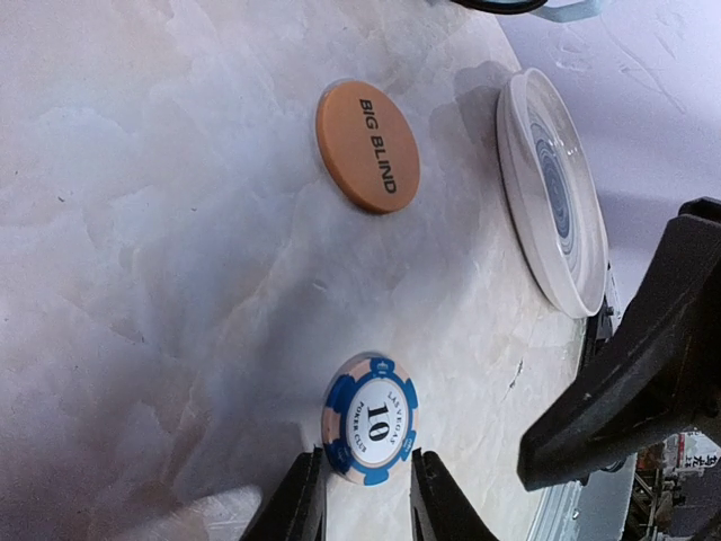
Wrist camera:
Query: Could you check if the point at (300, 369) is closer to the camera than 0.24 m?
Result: Yes.
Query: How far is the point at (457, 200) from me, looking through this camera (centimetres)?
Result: 17.4 cm.
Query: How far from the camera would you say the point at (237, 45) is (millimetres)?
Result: 99 mm.
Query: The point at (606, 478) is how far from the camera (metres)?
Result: 0.369 m.
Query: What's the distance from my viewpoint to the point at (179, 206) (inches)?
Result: 3.3 in.
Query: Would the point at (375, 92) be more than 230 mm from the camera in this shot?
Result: No.
